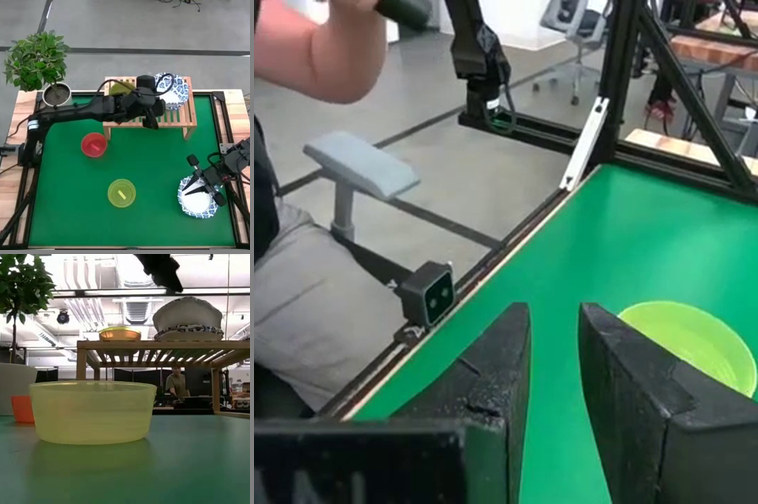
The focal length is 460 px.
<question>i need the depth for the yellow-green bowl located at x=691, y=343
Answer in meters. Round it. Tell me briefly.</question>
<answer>0.42 m.</answer>
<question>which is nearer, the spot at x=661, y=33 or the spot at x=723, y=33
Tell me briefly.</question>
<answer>It's the spot at x=661, y=33.</answer>
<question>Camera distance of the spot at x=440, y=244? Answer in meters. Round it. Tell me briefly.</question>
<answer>2.36 m.</answer>
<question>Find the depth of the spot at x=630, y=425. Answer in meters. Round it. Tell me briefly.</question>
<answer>The depth is 0.07 m.</answer>
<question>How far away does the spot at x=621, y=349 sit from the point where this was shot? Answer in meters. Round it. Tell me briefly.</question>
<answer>The spot at x=621, y=349 sits about 0.08 m away.</answer>
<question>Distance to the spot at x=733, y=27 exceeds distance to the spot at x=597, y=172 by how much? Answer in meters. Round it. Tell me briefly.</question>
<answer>By about 1.25 m.</answer>
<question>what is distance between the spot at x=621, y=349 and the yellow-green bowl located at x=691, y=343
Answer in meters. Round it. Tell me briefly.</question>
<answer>0.38 m</answer>
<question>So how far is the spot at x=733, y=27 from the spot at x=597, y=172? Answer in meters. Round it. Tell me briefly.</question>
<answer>approx 1.76 m</answer>
